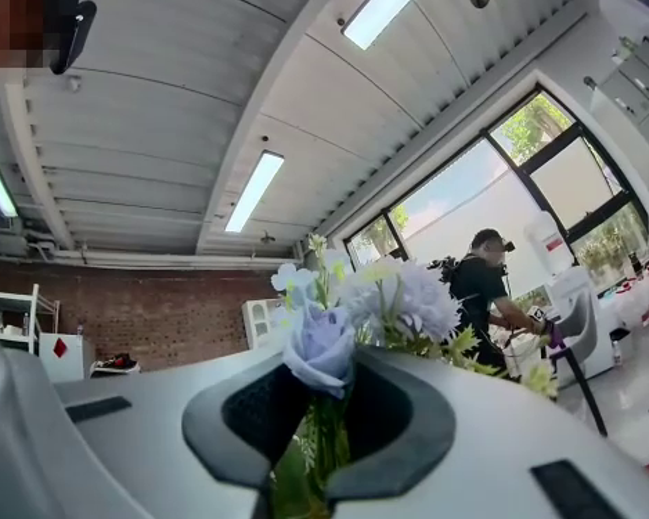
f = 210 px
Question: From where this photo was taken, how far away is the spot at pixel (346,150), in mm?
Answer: I'd say 2168 millimeters.

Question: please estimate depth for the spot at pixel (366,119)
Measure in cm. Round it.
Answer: Close to 183 centimeters.

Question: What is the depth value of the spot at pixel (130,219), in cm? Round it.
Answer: That's 205 centimeters.

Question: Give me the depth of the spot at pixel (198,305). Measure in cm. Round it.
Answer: The depth is 286 centimeters.

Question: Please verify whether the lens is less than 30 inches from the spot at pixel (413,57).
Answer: No

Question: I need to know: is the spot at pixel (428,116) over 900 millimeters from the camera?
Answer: Yes

